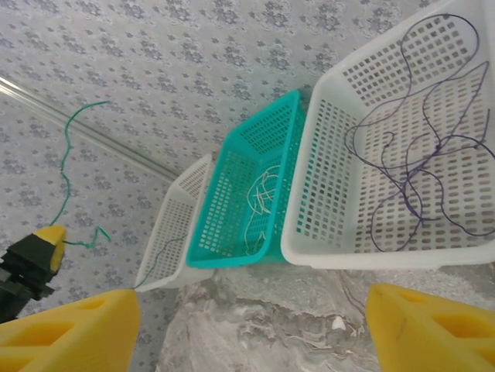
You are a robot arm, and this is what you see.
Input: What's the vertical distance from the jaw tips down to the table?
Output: The tips are 31.1 centimetres up.
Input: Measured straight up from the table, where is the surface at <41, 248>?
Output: Its height is 35.4 centimetres.
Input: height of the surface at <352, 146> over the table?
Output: It's 1.8 centimetres up.
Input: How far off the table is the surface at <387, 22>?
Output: Its height is 8.8 centimetres.
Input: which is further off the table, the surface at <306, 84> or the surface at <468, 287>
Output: The surface at <306, 84> is higher.
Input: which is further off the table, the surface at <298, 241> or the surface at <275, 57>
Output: It's the surface at <275, 57>.
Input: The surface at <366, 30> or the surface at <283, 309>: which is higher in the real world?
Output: The surface at <366, 30> is higher.
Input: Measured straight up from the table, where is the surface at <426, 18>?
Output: Its height is 10.5 centimetres.
